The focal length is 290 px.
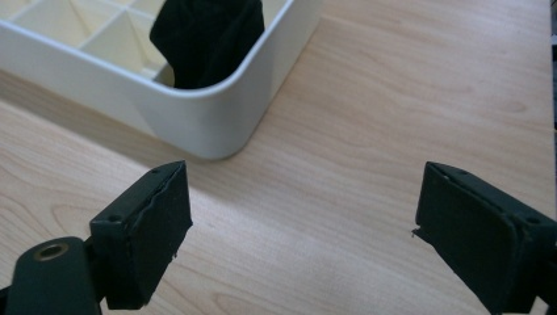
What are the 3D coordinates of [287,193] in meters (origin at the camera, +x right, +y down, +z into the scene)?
(0.006, 0.024, 0.188)

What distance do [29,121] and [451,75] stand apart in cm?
33.6

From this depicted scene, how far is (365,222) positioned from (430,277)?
47 millimetres

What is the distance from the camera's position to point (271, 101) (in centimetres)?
22.3

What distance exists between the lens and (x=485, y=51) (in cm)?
25.8

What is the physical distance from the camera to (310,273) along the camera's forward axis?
0.165m

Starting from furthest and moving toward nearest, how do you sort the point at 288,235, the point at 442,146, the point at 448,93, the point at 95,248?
the point at 448,93, the point at 442,146, the point at 288,235, the point at 95,248

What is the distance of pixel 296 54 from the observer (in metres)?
0.231

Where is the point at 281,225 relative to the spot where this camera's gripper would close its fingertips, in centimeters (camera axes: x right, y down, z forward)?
(-0.6, 3.6, 6.5)

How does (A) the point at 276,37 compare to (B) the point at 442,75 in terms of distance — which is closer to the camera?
(A) the point at 276,37

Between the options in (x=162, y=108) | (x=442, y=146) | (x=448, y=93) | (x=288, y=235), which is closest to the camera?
(x=162, y=108)

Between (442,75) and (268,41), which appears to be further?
(442,75)

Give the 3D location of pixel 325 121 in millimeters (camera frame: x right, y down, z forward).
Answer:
(36, -27, 216)

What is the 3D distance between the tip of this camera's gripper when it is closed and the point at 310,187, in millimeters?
80

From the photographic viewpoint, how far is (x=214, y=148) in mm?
180

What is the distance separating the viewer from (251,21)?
0.144 m

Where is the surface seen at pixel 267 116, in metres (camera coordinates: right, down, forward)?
(-0.008, -0.031, 0.217)

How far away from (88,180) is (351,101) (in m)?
0.197

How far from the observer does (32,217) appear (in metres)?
0.175

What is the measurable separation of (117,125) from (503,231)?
0.227 metres

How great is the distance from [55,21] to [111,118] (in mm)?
89

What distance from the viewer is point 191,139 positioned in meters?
0.172

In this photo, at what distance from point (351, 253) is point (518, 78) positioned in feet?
0.714

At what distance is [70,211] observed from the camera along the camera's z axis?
177mm

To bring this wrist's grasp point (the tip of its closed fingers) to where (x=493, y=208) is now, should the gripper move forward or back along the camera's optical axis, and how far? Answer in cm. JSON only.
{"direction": "back", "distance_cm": 4.7}

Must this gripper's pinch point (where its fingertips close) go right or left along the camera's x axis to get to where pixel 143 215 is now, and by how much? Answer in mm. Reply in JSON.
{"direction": "left", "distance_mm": 40}

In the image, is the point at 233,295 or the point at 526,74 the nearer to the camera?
the point at 233,295
